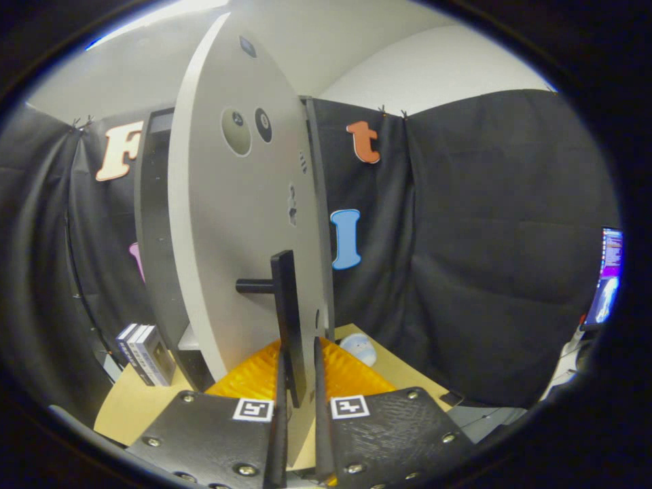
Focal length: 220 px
Q1. Say whether the point at (172, 295) sits closer to the lens than the point at (450, 243) does. Return a boolean.
A1. true

Q2. Say whether the point at (476, 184) sits closer to the lens than the point at (350, 315) does. Return a boolean.
A2. true

Q3. How far from the camera would you say the point at (346, 231) is? Give it in inches.
A3. 44 inches

Q4. What's the depth to the point at (344, 191)? Give it in inches.
A4. 43 inches

Q5. Is the separation between the point at (356, 265) and the camera under 22 inches? Return a boolean.
A5. false

Q6. Please give distance of the point at (346, 231) from the point at (450, 243). Give it in inches.
A6. 23 inches

